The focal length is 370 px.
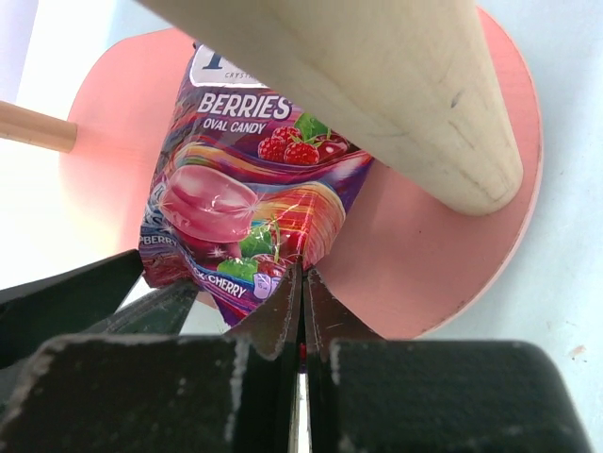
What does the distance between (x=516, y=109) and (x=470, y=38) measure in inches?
3.72

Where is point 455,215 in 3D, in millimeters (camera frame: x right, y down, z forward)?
(56, -5, 138)

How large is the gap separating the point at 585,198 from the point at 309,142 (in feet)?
0.35

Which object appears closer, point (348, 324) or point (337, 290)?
point (348, 324)

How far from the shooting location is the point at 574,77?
143 millimetres

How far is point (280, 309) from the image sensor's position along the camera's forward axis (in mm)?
96

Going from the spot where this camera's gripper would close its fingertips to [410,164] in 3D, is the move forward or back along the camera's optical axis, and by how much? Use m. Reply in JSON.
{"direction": "back", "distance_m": 0.074}

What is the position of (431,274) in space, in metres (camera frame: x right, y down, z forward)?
(0.048, 0.017, 0.140)

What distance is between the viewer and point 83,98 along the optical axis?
1.097 feet

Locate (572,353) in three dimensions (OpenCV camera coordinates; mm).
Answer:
(98, 45, 133)

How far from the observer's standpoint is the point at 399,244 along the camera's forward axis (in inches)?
5.82

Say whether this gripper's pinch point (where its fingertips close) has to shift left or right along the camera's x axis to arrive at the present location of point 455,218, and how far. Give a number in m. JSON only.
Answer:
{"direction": "right", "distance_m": 0.057}

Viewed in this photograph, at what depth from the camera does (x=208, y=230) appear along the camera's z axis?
0.15 meters

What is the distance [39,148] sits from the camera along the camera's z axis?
456 mm

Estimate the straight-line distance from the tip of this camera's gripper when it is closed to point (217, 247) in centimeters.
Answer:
3.6

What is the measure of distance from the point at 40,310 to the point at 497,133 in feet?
0.65

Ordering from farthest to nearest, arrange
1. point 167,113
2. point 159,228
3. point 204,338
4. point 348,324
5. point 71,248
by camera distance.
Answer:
point 71,248 > point 167,113 > point 159,228 > point 348,324 > point 204,338

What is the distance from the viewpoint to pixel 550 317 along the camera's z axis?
0.14m

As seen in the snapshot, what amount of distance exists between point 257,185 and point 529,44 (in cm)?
12.8

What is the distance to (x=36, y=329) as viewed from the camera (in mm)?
170

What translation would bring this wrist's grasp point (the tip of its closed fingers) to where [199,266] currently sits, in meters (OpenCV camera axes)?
(-0.045, -0.001, 0.010)

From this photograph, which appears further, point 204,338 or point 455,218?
point 455,218

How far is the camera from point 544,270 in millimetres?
141

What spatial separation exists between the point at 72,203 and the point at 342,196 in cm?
28.7

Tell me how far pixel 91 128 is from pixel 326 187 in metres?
0.28

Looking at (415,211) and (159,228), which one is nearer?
(415,211)

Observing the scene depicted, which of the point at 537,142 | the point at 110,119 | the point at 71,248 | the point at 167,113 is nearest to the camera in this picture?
the point at 537,142
